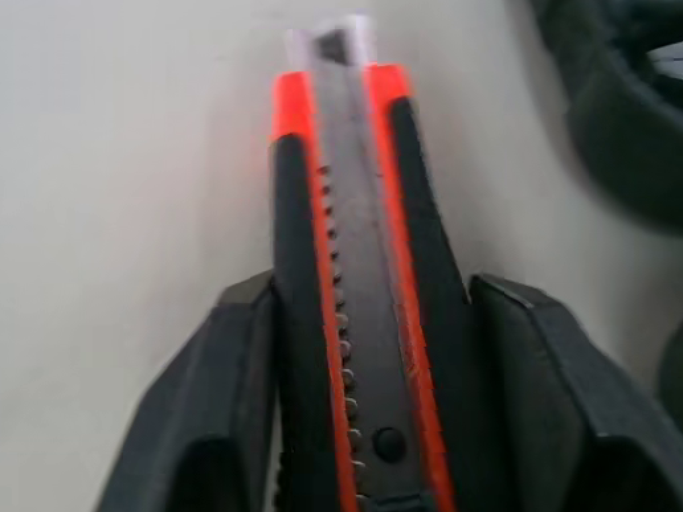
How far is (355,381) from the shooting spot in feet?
0.262

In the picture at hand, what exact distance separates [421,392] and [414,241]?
0.025 meters

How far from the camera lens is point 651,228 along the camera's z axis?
0.350 feet

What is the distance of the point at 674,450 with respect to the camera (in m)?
0.056

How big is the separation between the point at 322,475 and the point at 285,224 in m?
0.042

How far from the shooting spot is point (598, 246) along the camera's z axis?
0.340ft

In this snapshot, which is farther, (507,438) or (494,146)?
(494,146)

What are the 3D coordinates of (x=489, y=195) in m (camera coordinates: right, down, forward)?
(0.031, -0.013, 0.110)

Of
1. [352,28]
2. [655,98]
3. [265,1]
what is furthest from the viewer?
[265,1]

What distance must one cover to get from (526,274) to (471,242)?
0.48 inches

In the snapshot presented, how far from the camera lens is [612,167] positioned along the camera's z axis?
103 mm

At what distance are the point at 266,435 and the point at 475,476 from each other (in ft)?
0.096

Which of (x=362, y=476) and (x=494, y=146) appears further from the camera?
(x=494, y=146)

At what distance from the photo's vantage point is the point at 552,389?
0.064m

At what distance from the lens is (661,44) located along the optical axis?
0.363ft

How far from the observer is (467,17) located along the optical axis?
135 millimetres

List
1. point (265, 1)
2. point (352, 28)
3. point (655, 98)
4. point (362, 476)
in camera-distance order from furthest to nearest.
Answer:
1. point (265, 1)
2. point (352, 28)
3. point (655, 98)
4. point (362, 476)

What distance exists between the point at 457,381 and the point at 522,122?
0.069 m

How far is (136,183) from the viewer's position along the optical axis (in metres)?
0.119

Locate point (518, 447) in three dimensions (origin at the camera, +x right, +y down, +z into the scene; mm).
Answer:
(24, 26, 72)

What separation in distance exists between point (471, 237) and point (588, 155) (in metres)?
0.029

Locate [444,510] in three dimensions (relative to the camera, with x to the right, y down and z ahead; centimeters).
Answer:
(1.4, 3.4, 7.0)
